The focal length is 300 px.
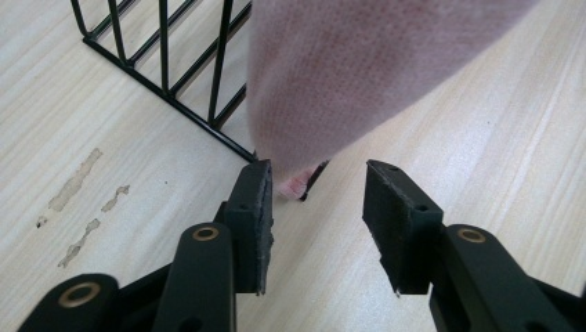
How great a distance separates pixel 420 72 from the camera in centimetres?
6.3

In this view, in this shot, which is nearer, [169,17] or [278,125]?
[278,125]

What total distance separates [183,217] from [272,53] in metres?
0.117

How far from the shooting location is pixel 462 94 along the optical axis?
0.606 feet

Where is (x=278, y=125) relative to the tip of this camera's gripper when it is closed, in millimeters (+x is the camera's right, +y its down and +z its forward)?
(-14, -20, -22)

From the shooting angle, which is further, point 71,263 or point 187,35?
point 187,35

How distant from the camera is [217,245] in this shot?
0.067m

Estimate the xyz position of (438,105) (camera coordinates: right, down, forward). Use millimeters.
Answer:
(89, -37, 183)

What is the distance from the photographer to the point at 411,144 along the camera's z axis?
177mm

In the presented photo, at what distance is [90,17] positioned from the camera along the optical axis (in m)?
0.187

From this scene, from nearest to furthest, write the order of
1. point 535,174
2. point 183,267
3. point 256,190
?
point 183,267
point 256,190
point 535,174

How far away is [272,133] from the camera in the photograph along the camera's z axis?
9.6 centimetres

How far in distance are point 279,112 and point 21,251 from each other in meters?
0.167

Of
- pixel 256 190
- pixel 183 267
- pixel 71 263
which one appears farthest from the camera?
pixel 71 263

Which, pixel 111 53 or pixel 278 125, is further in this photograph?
pixel 111 53

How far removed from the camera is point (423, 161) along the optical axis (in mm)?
175

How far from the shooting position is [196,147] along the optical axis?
0.170 m

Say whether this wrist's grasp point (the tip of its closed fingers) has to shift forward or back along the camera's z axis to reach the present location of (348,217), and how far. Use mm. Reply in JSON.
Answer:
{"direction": "forward", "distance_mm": 53}

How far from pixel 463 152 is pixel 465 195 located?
2.6 centimetres

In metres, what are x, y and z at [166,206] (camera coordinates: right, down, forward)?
(-0.069, 0.022, 0.163)

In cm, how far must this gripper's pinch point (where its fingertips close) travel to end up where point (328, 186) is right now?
5.7

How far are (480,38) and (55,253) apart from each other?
0.661 feet

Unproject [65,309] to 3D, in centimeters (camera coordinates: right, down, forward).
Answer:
(-3.9, 2.4, 5.1)

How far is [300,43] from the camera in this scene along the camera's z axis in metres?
0.066

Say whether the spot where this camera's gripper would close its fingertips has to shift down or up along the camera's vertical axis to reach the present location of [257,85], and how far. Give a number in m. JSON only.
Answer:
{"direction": "up", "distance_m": 0.031}

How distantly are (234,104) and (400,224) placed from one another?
0.411 feet

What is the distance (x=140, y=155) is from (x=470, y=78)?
0.671 feet
